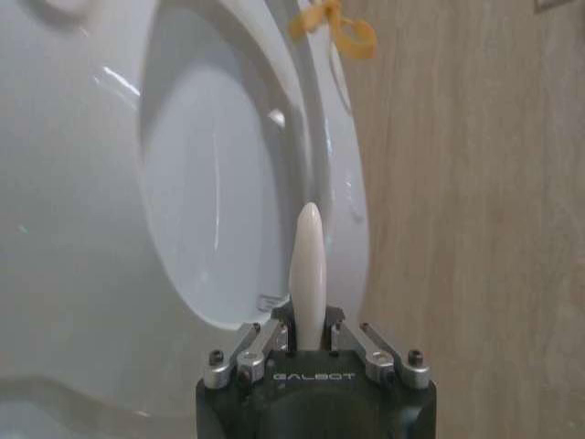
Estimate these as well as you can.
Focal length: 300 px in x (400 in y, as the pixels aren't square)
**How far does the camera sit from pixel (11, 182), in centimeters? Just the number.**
13

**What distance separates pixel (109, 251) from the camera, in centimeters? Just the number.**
17

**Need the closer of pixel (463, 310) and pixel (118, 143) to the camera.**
pixel (118, 143)

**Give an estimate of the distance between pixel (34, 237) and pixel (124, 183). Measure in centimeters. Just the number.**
5

